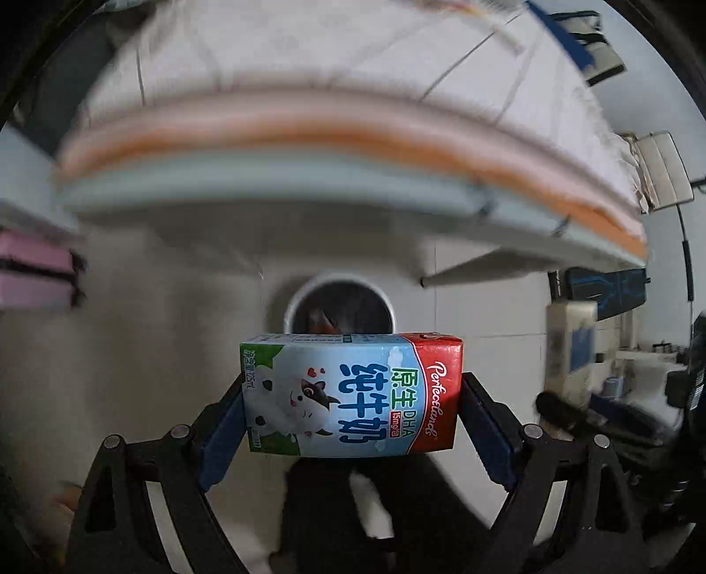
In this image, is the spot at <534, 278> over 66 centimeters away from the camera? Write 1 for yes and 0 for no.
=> 1
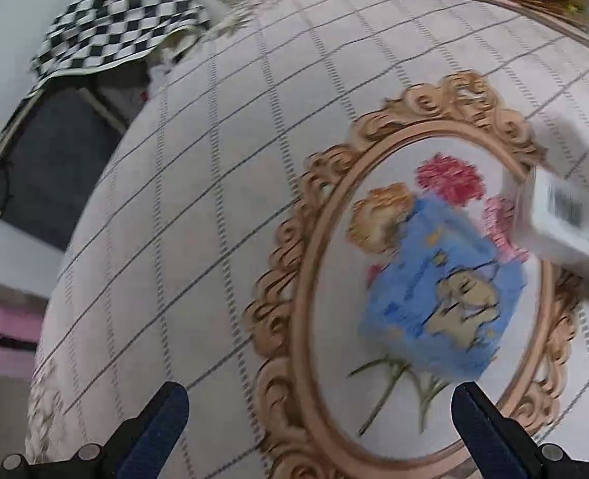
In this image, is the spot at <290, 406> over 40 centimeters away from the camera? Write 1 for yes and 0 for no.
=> 0
